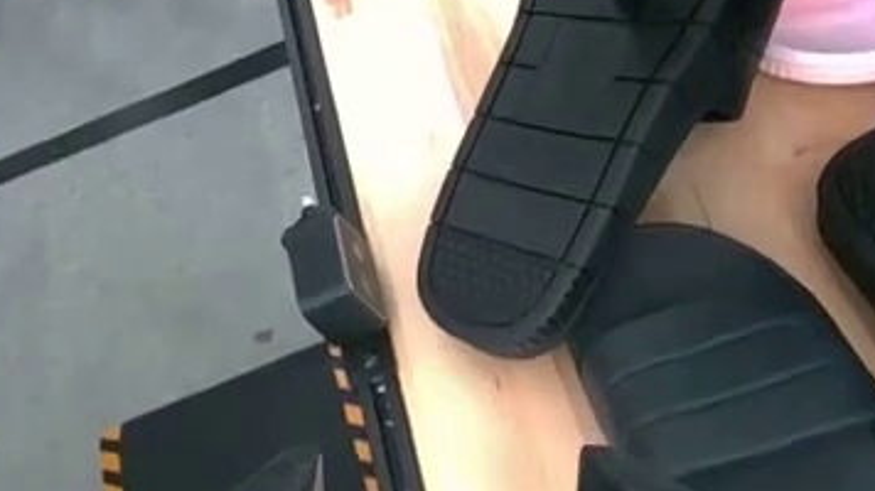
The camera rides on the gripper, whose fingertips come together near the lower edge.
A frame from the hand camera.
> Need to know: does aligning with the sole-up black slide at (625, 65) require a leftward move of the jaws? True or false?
False
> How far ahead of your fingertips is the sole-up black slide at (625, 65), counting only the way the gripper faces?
About 23.2 cm along the axis.
